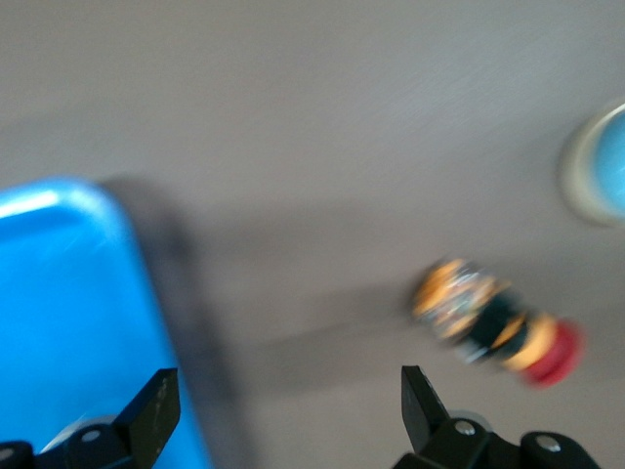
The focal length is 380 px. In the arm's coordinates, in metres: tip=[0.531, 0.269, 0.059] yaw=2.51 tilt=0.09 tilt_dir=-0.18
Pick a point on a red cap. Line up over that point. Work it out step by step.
Red cap: at (556, 354)
Spot straight below the gripper: (304, 318)
Error right in the image ≈ 0.132 m
Error up in the image ≈ -0.005 m
Image right, in the arm's axes = (cos(yaw), sin(yaw)) = (cos(2.51), sin(2.51)) = (-0.807, 0.590)
Image up, in the arm's axes = (-sin(yaw), cos(yaw)) = (-0.590, -0.807)
Move = error right × image right + error up × image up = 0.132 × (-0.807, 0.590) + (-0.005) × (-0.590, -0.807) = (-0.104, 0.082) m
Goal = tip + move = (0.531, 0.269) + (-0.104, 0.082) = (0.427, 0.351) m
Distance to move = √((-0.104)² + 0.082²) = 0.132 m
Lined up before the move (within 0.02 m)? 0.132 ≥ 0.02, so no
